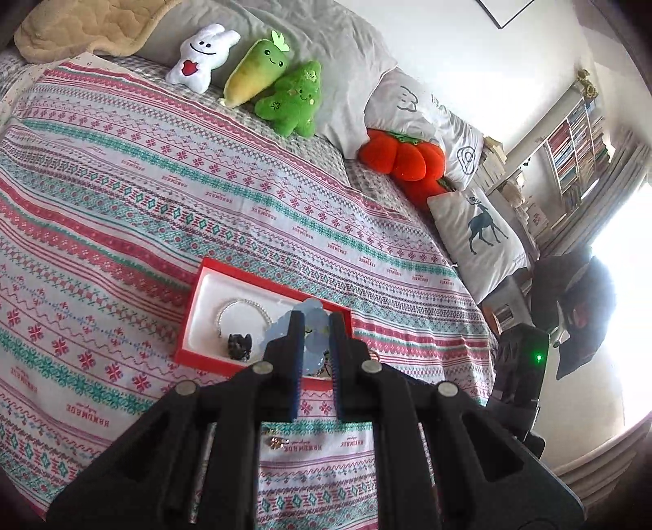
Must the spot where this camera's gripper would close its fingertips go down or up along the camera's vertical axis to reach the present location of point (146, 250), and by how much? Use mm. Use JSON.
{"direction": "up", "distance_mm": 41}

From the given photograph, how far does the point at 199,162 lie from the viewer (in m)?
0.325

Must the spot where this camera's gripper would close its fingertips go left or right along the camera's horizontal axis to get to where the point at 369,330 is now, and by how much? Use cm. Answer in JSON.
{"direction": "right", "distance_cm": 8.2}

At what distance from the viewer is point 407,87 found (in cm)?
74.8

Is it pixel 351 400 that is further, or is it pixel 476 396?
pixel 476 396

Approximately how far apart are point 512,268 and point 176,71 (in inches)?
44.07

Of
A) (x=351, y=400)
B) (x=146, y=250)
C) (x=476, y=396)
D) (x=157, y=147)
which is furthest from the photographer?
(x=476, y=396)

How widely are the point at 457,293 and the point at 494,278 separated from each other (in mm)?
312

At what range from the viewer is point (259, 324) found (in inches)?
9.23

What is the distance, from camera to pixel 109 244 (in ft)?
0.635

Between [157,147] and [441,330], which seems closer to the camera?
[157,147]

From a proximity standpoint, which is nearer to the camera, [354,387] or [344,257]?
[354,387]

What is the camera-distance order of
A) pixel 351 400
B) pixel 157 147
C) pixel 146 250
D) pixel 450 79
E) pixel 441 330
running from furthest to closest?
pixel 450 79 → pixel 441 330 → pixel 157 147 → pixel 146 250 → pixel 351 400

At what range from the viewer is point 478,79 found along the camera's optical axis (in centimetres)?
77.0

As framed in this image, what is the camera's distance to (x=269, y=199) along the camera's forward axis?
36.6 centimetres

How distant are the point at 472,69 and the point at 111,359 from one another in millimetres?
1426

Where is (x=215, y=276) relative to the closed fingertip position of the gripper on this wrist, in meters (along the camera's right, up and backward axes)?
(-0.094, 0.016, -0.094)

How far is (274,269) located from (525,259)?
934mm

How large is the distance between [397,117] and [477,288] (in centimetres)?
64.2

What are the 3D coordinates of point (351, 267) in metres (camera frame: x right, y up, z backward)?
(0.064, -0.019, -0.429)

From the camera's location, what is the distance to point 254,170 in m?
0.371

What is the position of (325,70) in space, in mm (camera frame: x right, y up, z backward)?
(29, 490, -528)

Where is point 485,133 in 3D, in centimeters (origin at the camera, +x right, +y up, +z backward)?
(91.3, 66.1, -99.4)

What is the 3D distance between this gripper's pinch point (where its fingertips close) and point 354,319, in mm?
234

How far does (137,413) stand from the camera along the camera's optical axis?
0.139 m

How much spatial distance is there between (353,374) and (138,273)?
0.743 ft

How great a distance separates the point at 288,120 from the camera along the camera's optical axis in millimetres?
522
